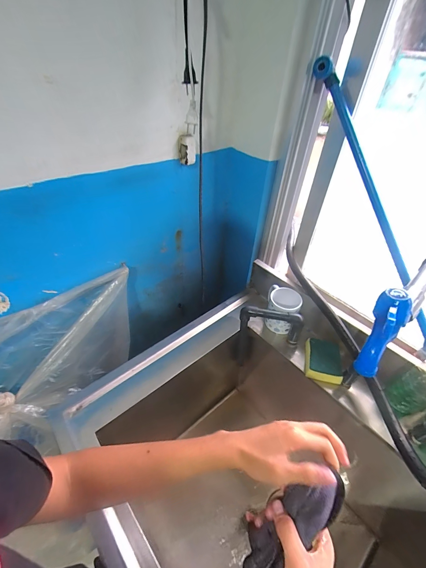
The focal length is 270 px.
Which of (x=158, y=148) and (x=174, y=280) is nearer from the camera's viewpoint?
(x=158, y=148)

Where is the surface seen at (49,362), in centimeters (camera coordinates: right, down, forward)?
(-36.2, 17.3, 58.7)

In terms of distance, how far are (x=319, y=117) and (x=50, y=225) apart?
2.078ft

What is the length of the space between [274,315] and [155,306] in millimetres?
362

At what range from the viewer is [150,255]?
2.246 feet

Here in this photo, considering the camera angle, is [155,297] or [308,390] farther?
[308,390]

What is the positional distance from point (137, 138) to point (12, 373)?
606mm

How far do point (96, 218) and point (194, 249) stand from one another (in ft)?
0.959

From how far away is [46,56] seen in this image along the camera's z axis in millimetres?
221

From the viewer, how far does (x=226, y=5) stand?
0.481 m

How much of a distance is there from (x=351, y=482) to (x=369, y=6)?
114.1 cm

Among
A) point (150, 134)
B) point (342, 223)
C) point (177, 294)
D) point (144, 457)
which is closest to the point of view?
point (144, 457)

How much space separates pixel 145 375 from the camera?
61.0cm

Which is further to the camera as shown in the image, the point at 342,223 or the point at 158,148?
the point at 342,223

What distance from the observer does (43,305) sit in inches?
21.66

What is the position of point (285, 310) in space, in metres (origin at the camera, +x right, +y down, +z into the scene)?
(0.173, 0.063, 0.631)

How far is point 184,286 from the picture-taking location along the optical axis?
82.3 centimetres

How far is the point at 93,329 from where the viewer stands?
0.635m

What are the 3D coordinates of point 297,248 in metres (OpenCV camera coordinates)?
(0.245, -0.102, 0.776)

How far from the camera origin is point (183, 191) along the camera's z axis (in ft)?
2.013

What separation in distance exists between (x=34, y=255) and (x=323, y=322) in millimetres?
669

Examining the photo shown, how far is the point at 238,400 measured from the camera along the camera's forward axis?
35.64 inches

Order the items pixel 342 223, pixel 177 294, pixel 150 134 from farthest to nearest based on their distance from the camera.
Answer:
pixel 177 294 → pixel 342 223 → pixel 150 134
